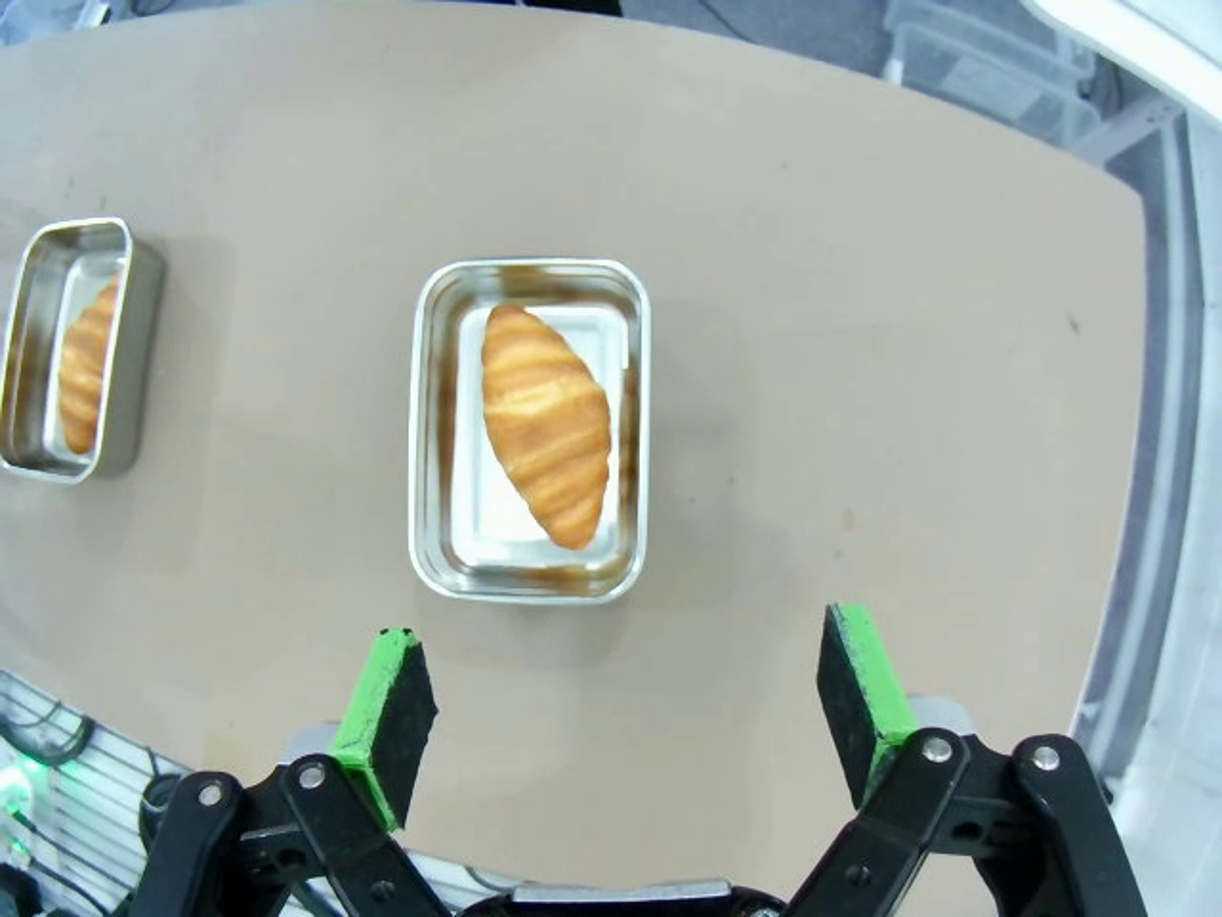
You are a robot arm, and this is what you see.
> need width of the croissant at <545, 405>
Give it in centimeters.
Something like 6.7 cm.
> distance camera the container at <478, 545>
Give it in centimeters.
About 41.6 cm.
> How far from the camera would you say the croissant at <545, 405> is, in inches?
Roughly 14.4 in.
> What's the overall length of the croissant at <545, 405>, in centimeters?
Approximately 11.8 cm.
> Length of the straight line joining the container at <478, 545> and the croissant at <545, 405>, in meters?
My estimate is 0.105 m.
